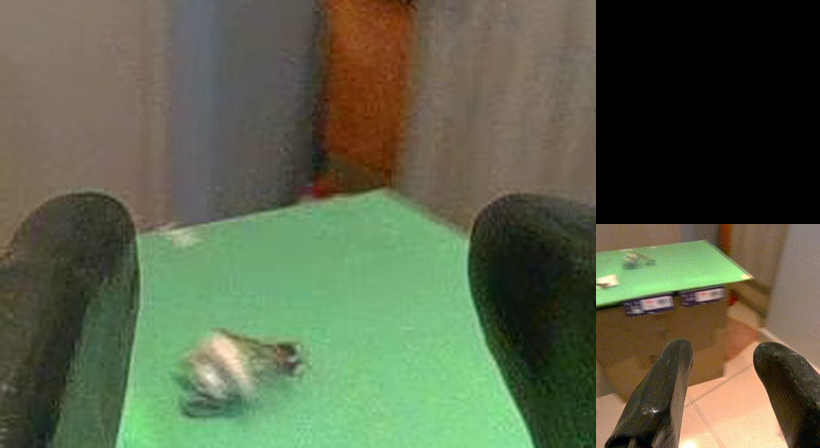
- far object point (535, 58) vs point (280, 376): point (535, 58)
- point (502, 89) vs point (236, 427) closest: point (236, 427)
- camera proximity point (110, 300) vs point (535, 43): point (110, 300)
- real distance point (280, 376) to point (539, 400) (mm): 536
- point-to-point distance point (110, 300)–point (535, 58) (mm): 1099
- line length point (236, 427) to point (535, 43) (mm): 725
